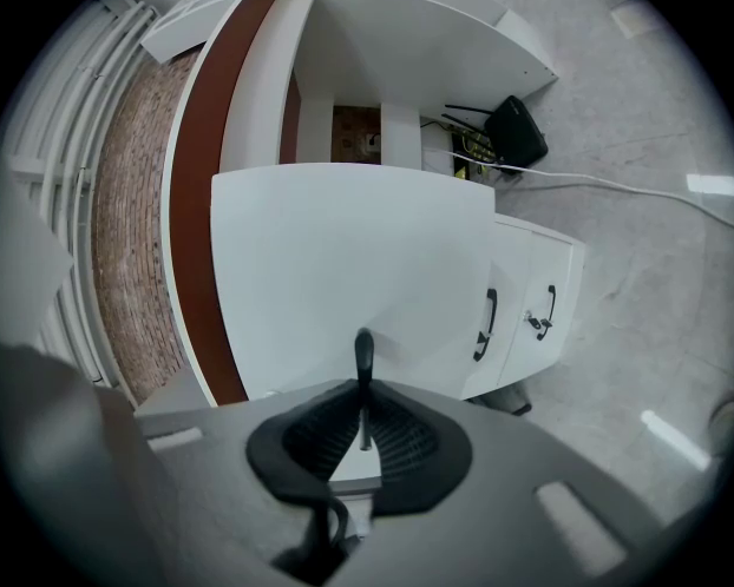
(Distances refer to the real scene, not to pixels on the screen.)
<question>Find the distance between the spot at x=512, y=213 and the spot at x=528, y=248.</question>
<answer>about 399 mm</answer>
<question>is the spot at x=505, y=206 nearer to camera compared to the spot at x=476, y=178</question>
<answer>yes</answer>
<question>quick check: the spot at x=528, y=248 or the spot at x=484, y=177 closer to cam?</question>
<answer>the spot at x=528, y=248</answer>
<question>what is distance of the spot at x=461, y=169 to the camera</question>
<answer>about 623 mm</answer>
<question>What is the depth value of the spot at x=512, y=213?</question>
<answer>about 474 mm</answer>
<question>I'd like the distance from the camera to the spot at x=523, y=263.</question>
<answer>about 225 mm</answer>
